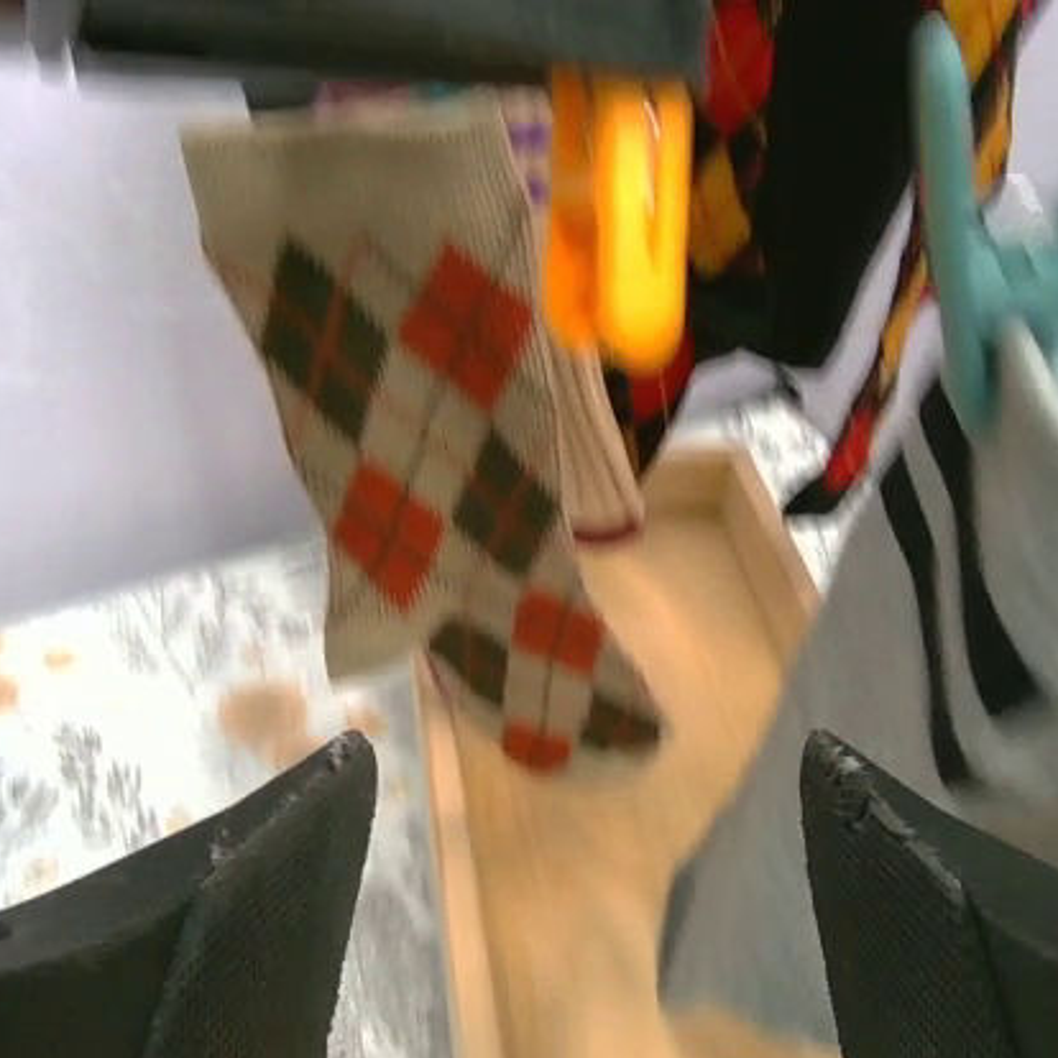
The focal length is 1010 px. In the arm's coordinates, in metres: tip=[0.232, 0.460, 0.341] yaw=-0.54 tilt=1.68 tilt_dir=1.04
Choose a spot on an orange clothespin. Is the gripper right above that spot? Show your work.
Orange clothespin: at (619, 205)
Going straight down, the gripper lands: below the image
Gap right in the image: about -0.002 m
Gap up in the image: about 0.046 m
Image right, in the arm's axes = (cos(yaw), sin(yaw)) = (cos(-0.54), sin(-0.54)) = (0.858, -0.514)
Image up, in the arm's axes = (-sin(yaw), cos(yaw)) = (0.514, 0.858)
Move = gap right * image right + gap up * image up = -0.002 * (0.858, -0.514) + 0.046 * (0.514, 0.858) = (0.022, 0.040) m
New position = tip + move = (0.232, 0.460) + (0.022, 0.040) = (0.254, 0.500) m
Distance to move = sqrt(0.022^2 + 0.040^2) = 0.046 m
Lined up (within 0.02 m)? 0.046 >= 0.02, so no
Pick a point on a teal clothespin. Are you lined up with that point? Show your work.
Teal clothespin: at (954, 210)
Going straight down, the gripper lands: below the image
Gap right in the image: about 0.043 m
Gap up in the image: about 0.042 m
Image right, in the arm's axes = (cos(yaw), sin(yaw)) = (cos(-0.54), sin(-0.54)) = (0.858, -0.514)
Image up, in the arm's axes = (-sin(yaw), cos(yaw)) = (0.514, 0.858)
Move = gap right * image right + gap up * image up = 0.043 * (0.858, -0.514) + 0.042 * (0.514, 0.858) = (0.058, 0.014) m
New position = tip + move = (0.232, 0.460) + (0.058, 0.014) = (0.290, 0.474) m
Distance to move = sqrt(0.058^2 + 0.014^2) = 0.060 m
Lined up (within 0.02 m)? 0.060 >= 0.02, so no
